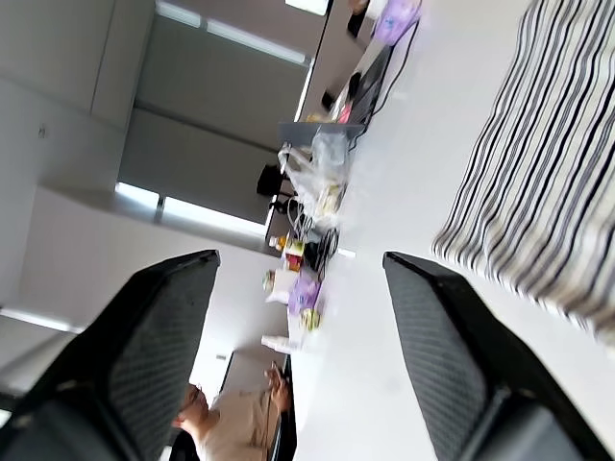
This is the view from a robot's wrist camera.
Q1. what depth is the point at (475, 154) at
[millimeters] Leave out the unit.
A1. 290

Q2. Is the point at (481, 301) more remote from the camera than the point at (540, 198)? Yes or no?
A2. no

Q3. camera to the point at (317, 237) distance pls
[millimeters] Leave out the unit.
A3. 1028

Q4. From the camera, how far is the point at (574, 130)? [millimeters] Leave out the unit.
A4. 187

Q5. Checking: how far is the point at (454, 202) from my camera right now? [millimeters] Leave out the unit.
A5. 303

Q6. How far back from the lens is the point at (557, 115)? [millimeters] Leave out the unit.
A6. 203

Q7. Tell me how far it is between the point at (317, 237) and the point at (574, 130). [millimeters] Leave out the unit.
A7. 853

Q8. Please determine how far apart the point at (557, 115) and the point at (481, 301) are. [millimeters] Leave out the unit.
A8. 219

